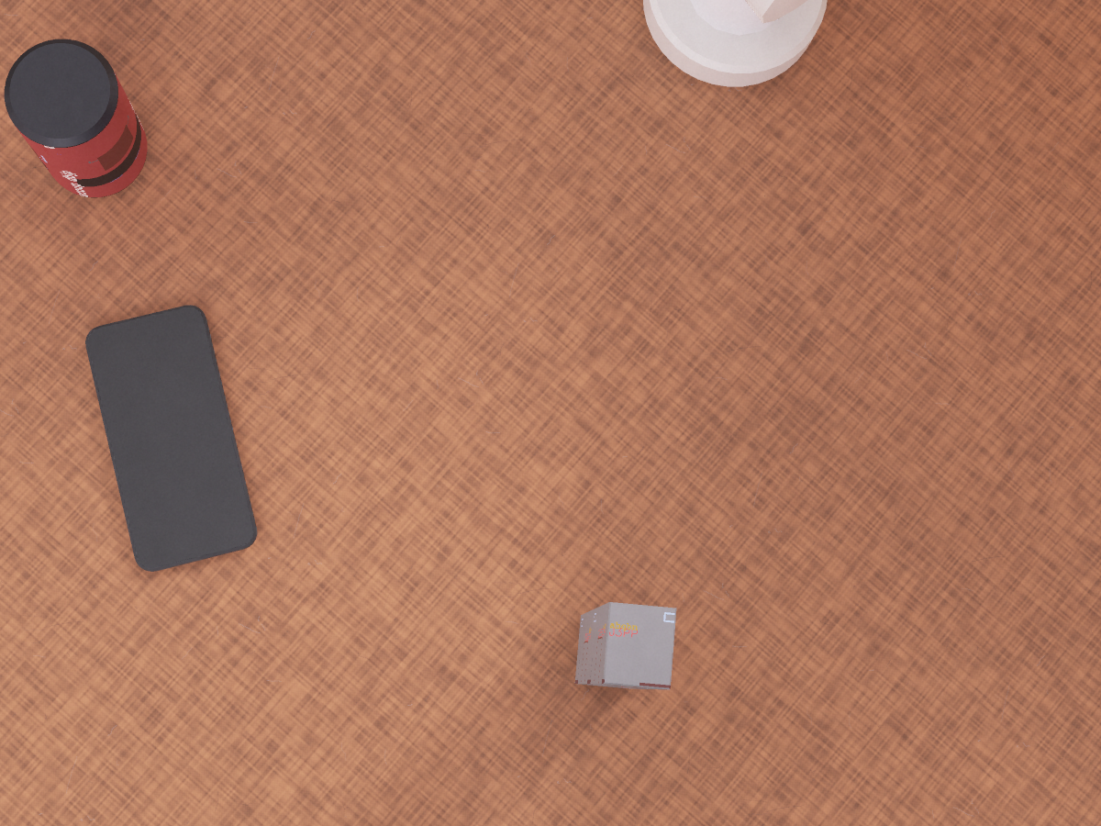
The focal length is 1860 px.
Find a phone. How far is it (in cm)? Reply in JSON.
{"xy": [171, 438], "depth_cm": 117.6}
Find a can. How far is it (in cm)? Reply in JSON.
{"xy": [76, 117], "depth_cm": 108.6}
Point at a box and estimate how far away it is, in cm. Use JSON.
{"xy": [627, 646], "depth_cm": 98.9}
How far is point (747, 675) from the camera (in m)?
1.186
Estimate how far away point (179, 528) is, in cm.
116.8
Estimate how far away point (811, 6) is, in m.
1.216
